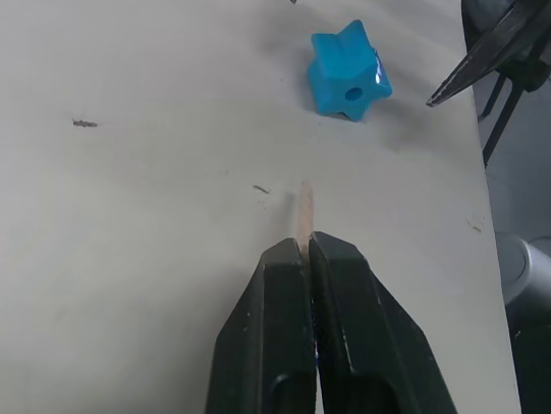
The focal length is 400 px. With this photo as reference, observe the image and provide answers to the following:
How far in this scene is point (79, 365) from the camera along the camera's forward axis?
0.093m

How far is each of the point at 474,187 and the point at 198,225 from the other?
0.139 meters

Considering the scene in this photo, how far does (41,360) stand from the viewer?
0.301 ft

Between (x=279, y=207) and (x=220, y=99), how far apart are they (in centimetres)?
5.5

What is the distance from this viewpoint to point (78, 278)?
0.105 meters

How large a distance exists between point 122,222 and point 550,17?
0.161m

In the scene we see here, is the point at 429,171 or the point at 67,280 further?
the point at 429,171

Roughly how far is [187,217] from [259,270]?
0.191 ft

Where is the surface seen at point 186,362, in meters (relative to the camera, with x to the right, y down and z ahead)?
(-0.022, 0.039, 0.101)

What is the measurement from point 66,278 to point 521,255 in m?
0.368

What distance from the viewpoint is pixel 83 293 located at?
0.103 meters

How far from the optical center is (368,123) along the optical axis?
19.2 cm

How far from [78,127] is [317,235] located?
0.091 meters

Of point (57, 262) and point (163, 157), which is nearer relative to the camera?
point (57, 262)

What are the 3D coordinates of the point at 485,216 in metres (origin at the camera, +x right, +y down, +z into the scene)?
(0.096, 0.004, 0.187)

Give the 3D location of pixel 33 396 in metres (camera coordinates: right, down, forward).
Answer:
(-0.054, 0.042, 0.088)

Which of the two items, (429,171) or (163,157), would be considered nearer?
(163,157)

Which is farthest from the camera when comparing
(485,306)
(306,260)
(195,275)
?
(485,306)

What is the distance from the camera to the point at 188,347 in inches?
4.06

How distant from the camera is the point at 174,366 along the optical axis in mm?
99

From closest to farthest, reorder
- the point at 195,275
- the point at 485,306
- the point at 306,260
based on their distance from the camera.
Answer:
1. the point at 306,260
2. the point at 195,275
3. the point at 485,306

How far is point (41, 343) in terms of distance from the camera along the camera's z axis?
0.306 ft

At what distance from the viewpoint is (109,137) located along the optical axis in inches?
5.32
